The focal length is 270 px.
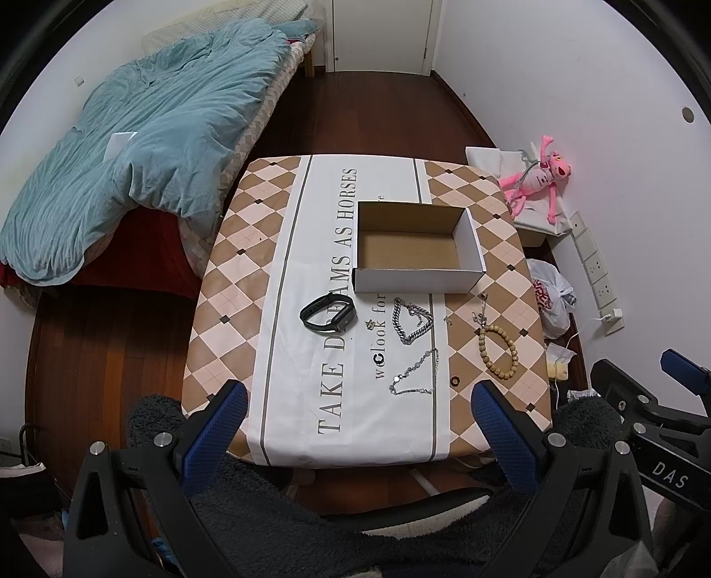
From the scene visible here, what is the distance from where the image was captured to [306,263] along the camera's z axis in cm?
42.3

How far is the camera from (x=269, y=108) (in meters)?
0.720

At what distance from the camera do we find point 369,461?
317 millimetres

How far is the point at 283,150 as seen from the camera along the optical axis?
1.233 m

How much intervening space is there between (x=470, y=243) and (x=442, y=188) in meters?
0.189

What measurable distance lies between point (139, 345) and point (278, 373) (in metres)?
0.846

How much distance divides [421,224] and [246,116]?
1.842ft

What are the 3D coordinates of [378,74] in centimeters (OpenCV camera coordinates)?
(18.8, -199.1, 176.1)

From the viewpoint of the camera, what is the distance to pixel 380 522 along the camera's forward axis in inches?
11.75

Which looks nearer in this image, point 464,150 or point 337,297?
point 337,297

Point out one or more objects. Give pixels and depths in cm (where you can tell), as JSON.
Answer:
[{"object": "thin silver necklace", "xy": [416, 374]}, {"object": "dark fleece garment", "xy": [311, 525], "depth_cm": 24.8}, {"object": "black ring", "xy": [456, 380]}, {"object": "small silver pendant chain", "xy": [481, 317]}, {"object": "teal duvet", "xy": [133, 169]}, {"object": "table", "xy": [231, 285], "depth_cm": 40.6}]

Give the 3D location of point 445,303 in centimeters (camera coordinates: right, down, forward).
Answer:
(13.4, 0.1, 40.1)

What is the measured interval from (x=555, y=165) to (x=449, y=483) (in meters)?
1.110

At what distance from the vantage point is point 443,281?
0.369 meters

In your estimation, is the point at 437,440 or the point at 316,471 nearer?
the point at 437,440

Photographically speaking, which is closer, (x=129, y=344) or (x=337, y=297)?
(x=337, y=297)

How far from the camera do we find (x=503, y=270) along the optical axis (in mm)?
427

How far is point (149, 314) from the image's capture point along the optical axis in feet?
2.750
